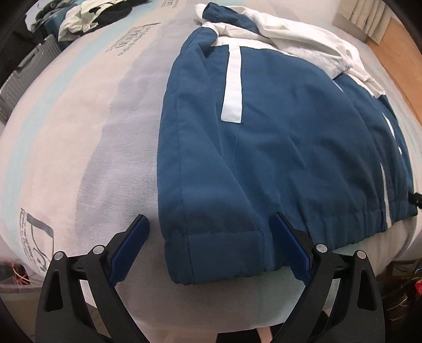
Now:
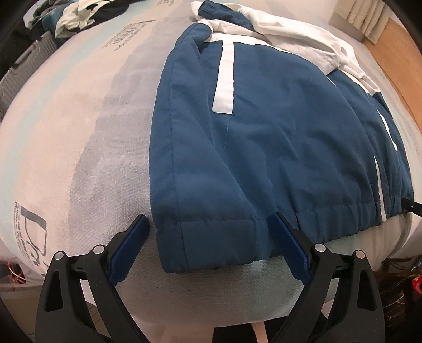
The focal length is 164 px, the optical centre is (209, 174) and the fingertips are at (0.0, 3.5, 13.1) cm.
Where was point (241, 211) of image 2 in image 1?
[249, 222]
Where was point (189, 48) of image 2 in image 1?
[194, 54]
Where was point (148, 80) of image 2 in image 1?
[156, 85]
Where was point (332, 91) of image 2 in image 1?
[340, 96]
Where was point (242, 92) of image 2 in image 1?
[251, 99]
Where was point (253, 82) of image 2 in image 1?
[261, 89]
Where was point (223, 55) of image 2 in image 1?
[230, 60]
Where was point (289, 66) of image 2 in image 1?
[296, 71]
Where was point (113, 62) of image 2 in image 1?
[118, 66]
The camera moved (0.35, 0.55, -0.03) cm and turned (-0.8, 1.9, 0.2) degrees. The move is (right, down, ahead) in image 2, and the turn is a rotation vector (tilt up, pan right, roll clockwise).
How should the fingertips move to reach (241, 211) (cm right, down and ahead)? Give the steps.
Match in image 1: (249, 222)
Lens distortion: small
Corrected for the turn = (249, 222) rotated by (0.8, -1.9, -0.2) degrees = (243, 219)
Shift in y = 219 - 211 = 8 px, too small to triangulate
Estimated depth: about 9.3 cm
Right of the camera = (x - centre x) * depth / focal length = (241 - 209) * 9.3 / 164 = 1.8 cm
Down from the camera = (y - centre y) * depth / focal length = (211 - 174) * 9.3 / 164 = 2.1 cm
From the fingertips = (right, down, depth) - fingertips = (1.8, 2.1, 9.3) - (0.0, 3.5, 13.1) = (1.8, -1.4, -3.8) cm
Between the fingers? no
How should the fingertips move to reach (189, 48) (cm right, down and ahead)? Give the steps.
Match in image 1: (194, 54)
Lens distortion: too large to triangulate
Estimated depth: about 13.7 cm
Right of the camera: about -2.2 cm
Down from the camera: about -13.7 cm
From the fingertips = (right, down, depth) - fingertips = (-2.2, -13.7, 13.7) - (0.0, 3.5, 13.1) = (-2.2, -17.2, 0.6) cm
Between the fingers? no
